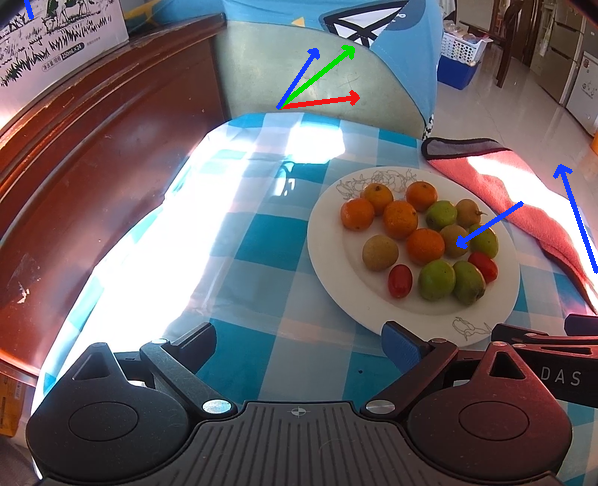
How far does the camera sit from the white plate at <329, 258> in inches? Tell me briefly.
About 8.8 inches.
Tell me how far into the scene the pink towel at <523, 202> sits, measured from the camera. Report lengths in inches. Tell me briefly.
I'd estimate 10.0 inches.
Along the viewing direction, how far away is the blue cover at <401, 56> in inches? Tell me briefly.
10.4 inches or so.
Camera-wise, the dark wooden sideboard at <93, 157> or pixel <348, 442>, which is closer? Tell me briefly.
Pixel <348, 442> is the nearer one.
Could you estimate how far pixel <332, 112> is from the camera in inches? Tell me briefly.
14.5 inches from the camera.
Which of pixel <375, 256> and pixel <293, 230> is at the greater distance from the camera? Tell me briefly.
pixel <293, 230>
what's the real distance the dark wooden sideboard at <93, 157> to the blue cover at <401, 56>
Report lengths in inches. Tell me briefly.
Just about 14.2 inches.
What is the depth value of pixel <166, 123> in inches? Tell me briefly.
That's 10.8 inches.
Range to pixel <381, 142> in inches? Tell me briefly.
Pixel <381, 142> sits about 13.5 inches away.
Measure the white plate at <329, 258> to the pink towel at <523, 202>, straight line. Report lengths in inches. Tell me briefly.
Just about 10.2 inches.
